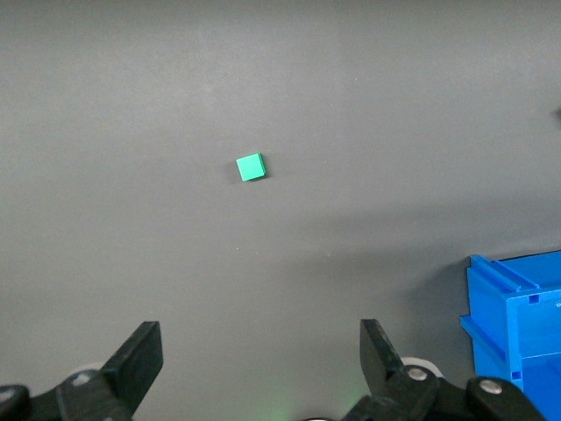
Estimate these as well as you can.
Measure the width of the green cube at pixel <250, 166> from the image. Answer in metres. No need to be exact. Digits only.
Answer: 0.04
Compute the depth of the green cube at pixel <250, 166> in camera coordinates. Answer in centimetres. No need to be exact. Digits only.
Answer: 53
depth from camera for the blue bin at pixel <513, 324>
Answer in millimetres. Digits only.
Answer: 466
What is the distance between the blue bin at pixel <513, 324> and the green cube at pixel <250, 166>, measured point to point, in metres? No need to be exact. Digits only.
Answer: 0.44
